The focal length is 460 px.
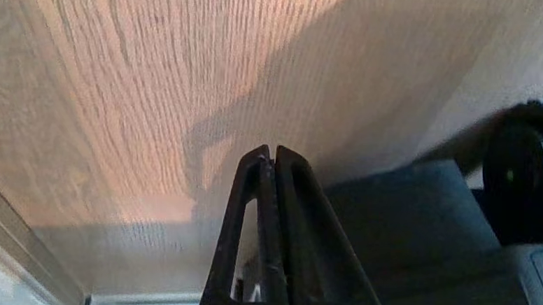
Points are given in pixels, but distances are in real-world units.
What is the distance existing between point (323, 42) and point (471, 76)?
15.5cm

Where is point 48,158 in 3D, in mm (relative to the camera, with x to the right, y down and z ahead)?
(-245, 7, 483)

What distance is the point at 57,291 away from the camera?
2.382ft

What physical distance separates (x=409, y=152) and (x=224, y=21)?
0.288m

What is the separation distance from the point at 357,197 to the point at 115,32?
0.930 ft

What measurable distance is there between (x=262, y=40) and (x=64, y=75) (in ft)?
0.565

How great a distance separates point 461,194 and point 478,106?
10.1 centimetres

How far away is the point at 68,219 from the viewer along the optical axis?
2.003 ft

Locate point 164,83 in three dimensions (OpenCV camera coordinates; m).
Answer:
(-0.097, -0.061, 0.409)

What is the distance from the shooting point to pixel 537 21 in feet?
1.306

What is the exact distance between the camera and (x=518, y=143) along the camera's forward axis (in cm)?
45.8

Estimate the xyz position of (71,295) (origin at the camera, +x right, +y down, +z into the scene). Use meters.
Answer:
(-0.371, 0.264, 0.798)

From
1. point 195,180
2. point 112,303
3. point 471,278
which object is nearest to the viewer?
point 471,278

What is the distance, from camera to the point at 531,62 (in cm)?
44.1

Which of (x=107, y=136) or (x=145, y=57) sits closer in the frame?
(x=145, y=57)

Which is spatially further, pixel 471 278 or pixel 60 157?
pixel 60 157

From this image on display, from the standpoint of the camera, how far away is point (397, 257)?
0.407 metres

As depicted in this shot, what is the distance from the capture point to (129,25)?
1.152ft

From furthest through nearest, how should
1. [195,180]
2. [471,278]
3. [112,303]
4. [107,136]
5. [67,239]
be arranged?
1. [112,303]
2. [67,239]
3. [195,180]
4. [107,136]
5. [471,278]

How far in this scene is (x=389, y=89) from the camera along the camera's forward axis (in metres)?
0.453

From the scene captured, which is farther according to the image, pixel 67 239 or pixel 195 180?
pixel 67 239

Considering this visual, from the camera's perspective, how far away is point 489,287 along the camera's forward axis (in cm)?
34.4

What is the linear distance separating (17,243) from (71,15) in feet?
1.279
